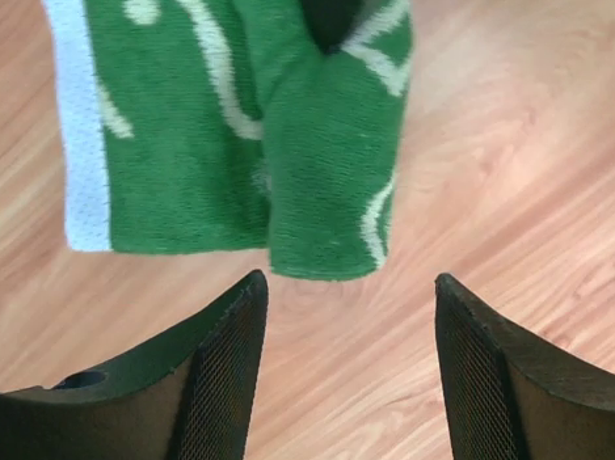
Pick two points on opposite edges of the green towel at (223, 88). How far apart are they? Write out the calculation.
True span ≈ 13.1 cm
Edges: (58, 74), (405, 105)
Span in pixels = sqrt((405 - 58)^2 + (105 - 74)^2) = 348 px
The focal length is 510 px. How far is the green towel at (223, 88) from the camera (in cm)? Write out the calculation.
Depth = focal length * true span / span in pixels = 510 * 13.1 / 348 = 19.2 cm
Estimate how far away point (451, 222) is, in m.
0.236
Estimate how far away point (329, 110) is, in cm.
17.6
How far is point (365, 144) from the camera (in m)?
0.179
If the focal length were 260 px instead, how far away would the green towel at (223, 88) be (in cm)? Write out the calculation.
Depth = focal length * true span / span in pixels = 260 * 13.1 / 348 = 9.8 cm
